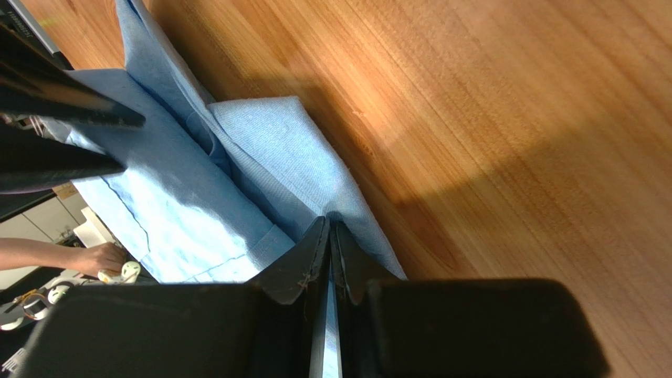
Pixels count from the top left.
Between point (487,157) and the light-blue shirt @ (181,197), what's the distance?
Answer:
5.5 inches.
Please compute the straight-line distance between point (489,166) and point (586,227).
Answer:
1.0 inches.
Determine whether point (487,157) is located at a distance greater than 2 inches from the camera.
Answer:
Yes.
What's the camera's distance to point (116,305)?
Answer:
1.3 inches.
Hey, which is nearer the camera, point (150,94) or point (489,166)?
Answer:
Point (489,166).
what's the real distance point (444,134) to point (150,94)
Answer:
6.1 inches.
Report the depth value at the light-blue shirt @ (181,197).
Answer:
6.5 inches.
